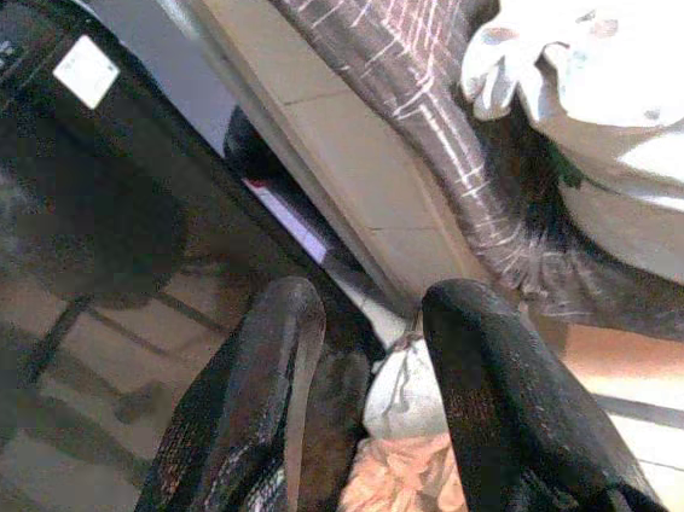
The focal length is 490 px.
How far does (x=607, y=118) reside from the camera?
0.28m

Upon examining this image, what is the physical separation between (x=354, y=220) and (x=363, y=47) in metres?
0.53

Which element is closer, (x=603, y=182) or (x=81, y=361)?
(x=603, y=182)

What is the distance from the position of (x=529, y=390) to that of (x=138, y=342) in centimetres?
52.4

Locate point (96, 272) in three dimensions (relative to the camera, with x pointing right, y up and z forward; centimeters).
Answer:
(-24.5, -1.7, 48.2)

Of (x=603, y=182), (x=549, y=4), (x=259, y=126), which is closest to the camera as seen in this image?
(x=549, y=4)

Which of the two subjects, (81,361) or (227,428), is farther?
(81,361)

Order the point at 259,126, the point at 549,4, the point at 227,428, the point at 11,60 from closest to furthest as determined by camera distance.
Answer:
1. the point at 227,428
2. the point at 549,4
3. the point at 11,60
4. the point at 259,126

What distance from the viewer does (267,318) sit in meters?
0.08

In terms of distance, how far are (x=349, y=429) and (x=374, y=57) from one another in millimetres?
652

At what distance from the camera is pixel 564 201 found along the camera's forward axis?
0.46 metres

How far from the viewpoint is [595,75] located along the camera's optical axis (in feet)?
0.90

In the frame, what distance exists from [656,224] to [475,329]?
0.36 m

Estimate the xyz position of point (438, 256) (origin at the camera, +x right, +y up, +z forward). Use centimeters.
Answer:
(16.6, -0.2, 86.0)

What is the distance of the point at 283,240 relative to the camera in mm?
716

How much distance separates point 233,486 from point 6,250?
0.46m

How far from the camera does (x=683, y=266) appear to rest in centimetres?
38.9

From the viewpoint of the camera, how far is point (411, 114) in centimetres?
38.5

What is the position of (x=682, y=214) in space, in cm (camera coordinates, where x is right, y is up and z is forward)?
(23.1, 2.8, 33.8)

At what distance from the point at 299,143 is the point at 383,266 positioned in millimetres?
375

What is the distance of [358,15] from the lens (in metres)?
0.34

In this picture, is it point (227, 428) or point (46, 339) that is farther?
point (46, 339)

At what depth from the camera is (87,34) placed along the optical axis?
0.48 meters
